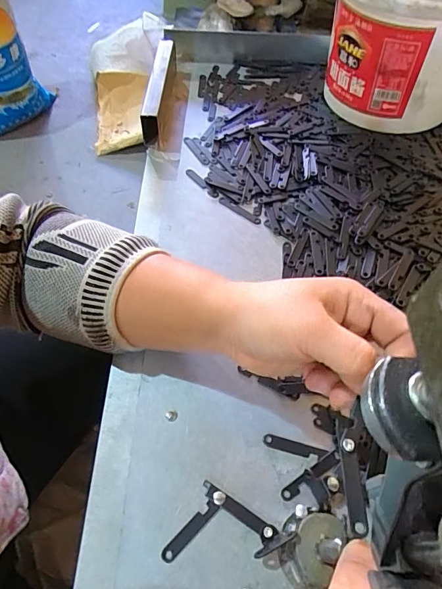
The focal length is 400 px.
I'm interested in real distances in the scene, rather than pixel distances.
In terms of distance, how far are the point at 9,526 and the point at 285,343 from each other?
323 millimetres

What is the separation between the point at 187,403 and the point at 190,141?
0.314 metres

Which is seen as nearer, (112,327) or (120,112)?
(112,327)

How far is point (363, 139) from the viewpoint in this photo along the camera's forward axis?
0.476m

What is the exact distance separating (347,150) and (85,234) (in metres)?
0.319

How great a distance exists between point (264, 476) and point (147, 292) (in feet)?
0.497

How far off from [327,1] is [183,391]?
7.855 ft

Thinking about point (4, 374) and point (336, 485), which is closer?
point (336, 485)

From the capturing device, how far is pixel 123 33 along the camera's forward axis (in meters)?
1.812

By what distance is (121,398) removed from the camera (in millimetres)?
304

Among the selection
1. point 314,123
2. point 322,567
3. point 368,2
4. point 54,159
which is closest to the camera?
point 322,567

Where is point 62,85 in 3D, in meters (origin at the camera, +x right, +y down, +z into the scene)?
(-0.745, -0.986, 1.882)

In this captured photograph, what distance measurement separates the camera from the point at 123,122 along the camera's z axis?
1733 millimetres

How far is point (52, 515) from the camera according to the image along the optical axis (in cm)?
50.4

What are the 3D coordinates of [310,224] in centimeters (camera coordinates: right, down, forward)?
(9.1, -7.1, 40.5)

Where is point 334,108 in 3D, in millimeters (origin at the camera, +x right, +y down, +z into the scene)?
(143, -234, 504)

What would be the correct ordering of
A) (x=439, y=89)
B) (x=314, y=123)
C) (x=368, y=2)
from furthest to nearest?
(x=314, y=123), (x=439, y=89), (x=368, y=2)

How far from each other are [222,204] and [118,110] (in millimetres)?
1625

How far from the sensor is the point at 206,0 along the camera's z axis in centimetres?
220.2

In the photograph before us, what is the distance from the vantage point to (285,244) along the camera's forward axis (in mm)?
396

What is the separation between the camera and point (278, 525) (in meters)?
0.261

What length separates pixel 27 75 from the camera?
1.611m
